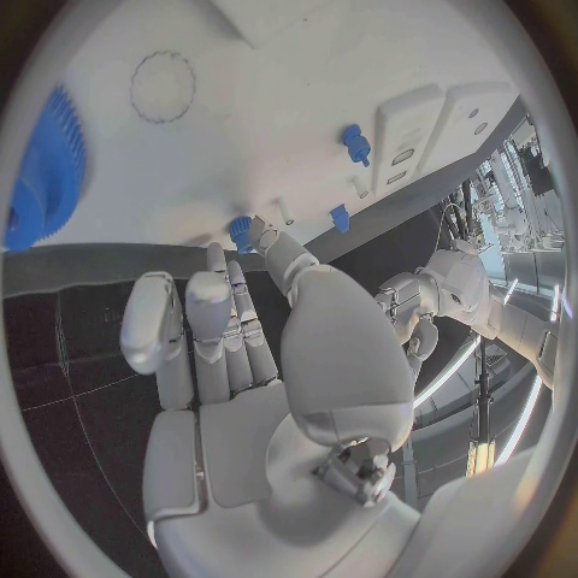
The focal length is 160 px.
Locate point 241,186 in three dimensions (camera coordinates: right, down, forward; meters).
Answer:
(-0.028, -0.055, 0.098)

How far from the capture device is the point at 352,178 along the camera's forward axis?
13.9cm

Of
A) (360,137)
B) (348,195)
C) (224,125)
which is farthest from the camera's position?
(348,195)

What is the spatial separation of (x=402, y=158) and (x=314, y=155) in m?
0.094

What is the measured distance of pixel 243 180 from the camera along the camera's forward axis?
0.308 feet

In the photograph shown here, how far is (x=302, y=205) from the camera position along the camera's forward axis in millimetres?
157

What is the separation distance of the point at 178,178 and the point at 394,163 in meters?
0.173

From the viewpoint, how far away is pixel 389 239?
0.563 m

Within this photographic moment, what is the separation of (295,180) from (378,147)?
7.1cm

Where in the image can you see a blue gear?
(48, 169)

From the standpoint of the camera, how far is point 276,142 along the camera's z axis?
0.252ft

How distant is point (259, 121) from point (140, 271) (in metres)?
0.156

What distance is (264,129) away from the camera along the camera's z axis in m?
0.066

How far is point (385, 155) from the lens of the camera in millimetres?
101

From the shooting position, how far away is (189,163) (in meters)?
0.064

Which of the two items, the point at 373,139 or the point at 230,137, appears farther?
the point at 373,139

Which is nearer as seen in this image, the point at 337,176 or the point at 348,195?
the point at 337,176

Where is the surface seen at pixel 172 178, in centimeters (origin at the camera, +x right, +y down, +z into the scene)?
(-5.8, -4.6, 6.6)
